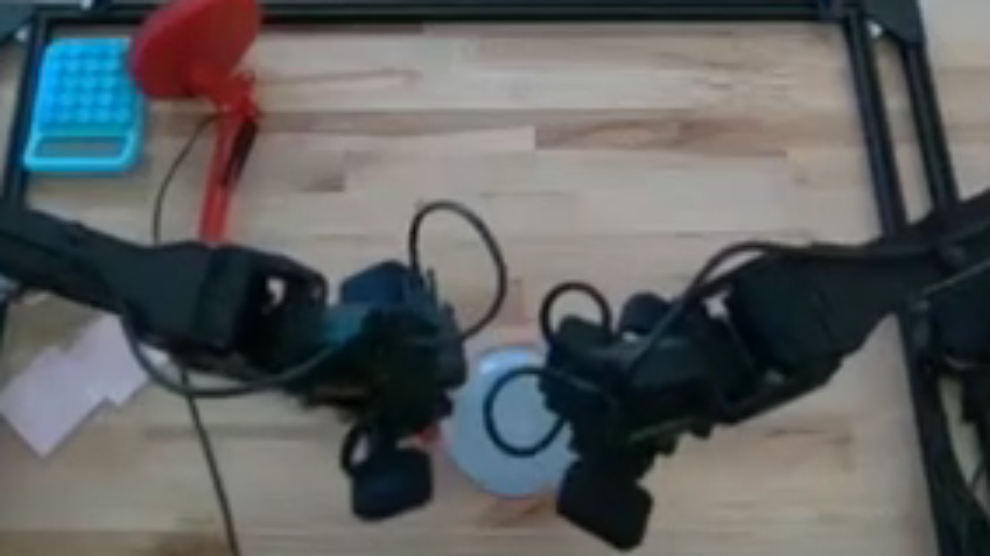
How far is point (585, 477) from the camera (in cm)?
73.3
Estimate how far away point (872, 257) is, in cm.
64.3
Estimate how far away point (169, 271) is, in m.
0.682
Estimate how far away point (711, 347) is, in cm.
65.9
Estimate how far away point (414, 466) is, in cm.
76.0
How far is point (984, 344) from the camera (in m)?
0.880
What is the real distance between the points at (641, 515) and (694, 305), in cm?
15.6
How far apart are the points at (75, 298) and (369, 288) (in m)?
0.236
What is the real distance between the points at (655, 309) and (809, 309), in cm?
20.0
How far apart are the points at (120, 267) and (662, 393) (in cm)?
33.2
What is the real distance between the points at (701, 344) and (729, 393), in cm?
3.2
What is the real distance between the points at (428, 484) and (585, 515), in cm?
11.0
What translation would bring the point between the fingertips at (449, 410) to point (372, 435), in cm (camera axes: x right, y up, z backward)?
-5.7, 0.1, 8.3
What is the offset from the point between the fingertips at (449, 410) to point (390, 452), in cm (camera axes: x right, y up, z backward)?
-4.3, -0.5, 10.7
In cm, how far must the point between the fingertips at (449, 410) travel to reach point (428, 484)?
11.6
